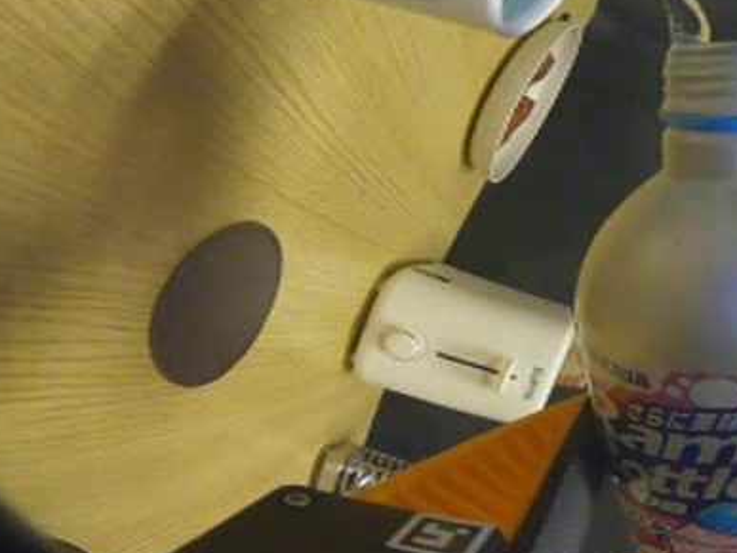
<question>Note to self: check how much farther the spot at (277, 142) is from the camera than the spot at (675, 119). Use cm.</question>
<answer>15.7 centimeters</answer>
